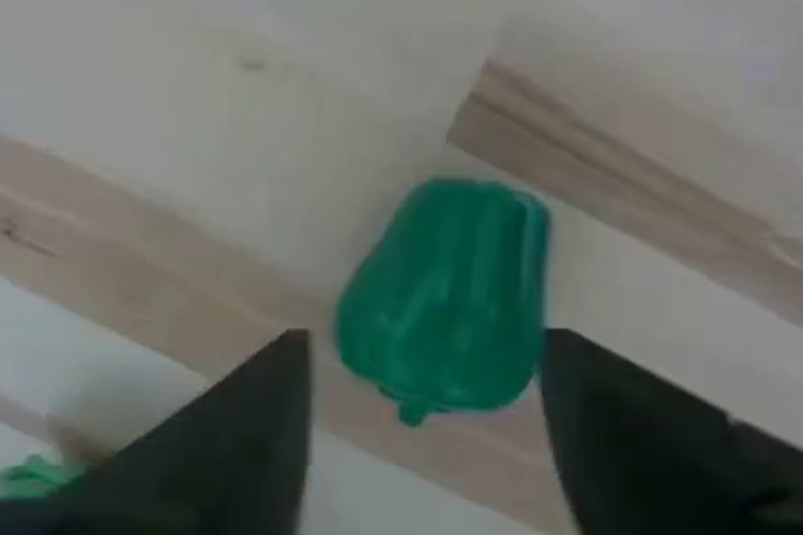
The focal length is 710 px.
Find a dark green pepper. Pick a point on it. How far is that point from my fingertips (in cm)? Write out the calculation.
Where the fingertips would meet: pixel (428, 359), depth ≈ 10.9 cm
Dark green pepper: pixel (445, 299), depth ≈ 14.6 cm
Ahead = object depth - fingertip depth = 14.6 - 10.9 = 3.7 cm
Right of the fingertips ≈ 0.7 cm
Down from the fingertips ≈ -0.6 cm
Straight-line distance = √(ahead² + right² + down²) = √(3.7² + 0.7² + (-0.6)²) = 3.8 cm
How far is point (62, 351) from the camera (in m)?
0.199
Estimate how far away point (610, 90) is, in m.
0.173
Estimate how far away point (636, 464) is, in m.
0.076
